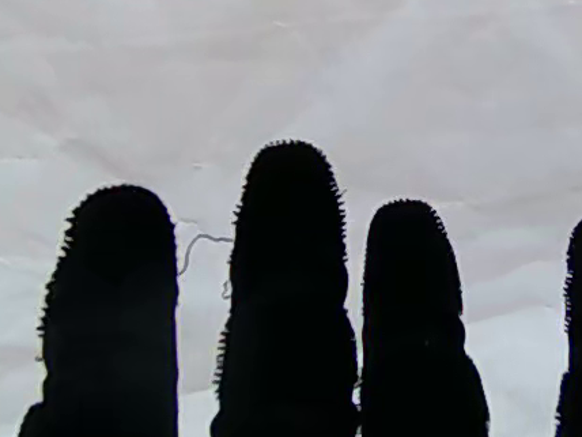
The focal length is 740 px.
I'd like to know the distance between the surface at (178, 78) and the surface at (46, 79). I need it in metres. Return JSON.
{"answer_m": 0.063}
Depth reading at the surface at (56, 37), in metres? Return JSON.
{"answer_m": 0.388}
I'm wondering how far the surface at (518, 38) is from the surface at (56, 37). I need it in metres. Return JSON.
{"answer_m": 0.279}
